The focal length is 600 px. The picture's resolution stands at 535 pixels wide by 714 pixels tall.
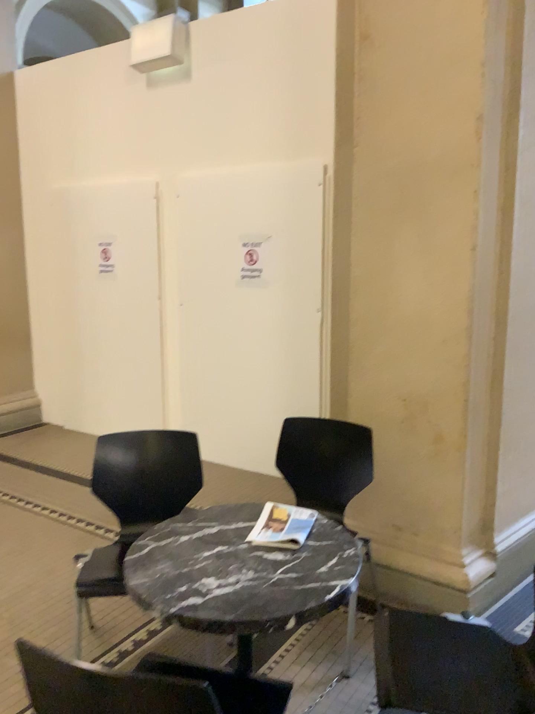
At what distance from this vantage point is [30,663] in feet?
3.84

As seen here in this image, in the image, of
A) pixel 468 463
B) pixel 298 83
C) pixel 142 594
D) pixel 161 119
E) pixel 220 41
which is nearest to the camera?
pixel 142 594

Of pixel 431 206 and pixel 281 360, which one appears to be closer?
pixel 431 206

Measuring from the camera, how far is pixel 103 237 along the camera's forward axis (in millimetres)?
4816

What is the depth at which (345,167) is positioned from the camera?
2584mm

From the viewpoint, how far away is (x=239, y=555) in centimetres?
163

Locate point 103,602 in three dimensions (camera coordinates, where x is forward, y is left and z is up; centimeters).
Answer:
(254, 71, -105)

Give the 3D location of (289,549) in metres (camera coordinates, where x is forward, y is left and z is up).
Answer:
(1.66, -0.06, -0.54)

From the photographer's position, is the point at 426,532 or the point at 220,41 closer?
the point at 426,532

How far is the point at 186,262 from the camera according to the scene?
14.3 feet

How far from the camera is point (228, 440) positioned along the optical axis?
4355 millimetres

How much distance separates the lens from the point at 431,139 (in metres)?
2.38

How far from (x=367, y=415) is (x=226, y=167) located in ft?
7.25

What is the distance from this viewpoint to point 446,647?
167 cm

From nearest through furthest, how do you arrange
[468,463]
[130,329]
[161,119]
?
1. [468,463]
2. [161,119]
3. [130,329]

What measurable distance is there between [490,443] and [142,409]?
9.72 ft

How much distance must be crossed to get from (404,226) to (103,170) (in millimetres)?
3068

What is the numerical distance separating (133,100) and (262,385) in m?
2.35

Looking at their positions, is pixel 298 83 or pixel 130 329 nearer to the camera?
pixel 298 83

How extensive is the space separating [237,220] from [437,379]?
2.09 m

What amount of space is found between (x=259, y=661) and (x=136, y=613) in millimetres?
604

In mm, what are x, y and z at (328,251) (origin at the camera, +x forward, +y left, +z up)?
(3395, -343, 591)

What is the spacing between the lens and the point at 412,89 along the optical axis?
239cm
